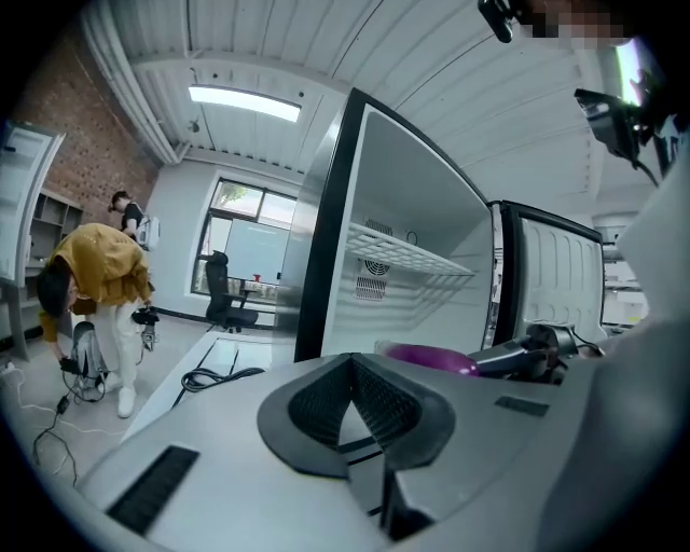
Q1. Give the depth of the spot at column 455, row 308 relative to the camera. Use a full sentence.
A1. The depth at the spot at column 455, row 308 is 0.36 m.

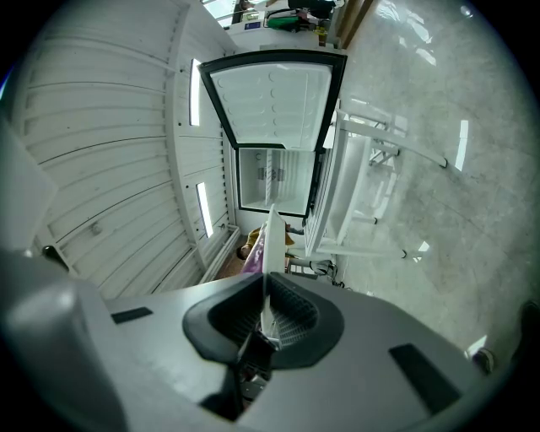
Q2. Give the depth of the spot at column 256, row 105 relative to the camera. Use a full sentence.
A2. The depth at the spot at column 256, row 105 is 0.39 m.

